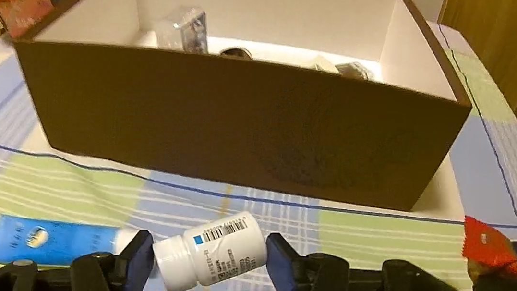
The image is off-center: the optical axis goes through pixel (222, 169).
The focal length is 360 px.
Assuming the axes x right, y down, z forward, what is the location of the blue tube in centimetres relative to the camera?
(-12.4, 6.5, 23.5)
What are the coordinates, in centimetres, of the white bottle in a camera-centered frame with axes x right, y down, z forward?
(0.3, 4.0, 14.4)
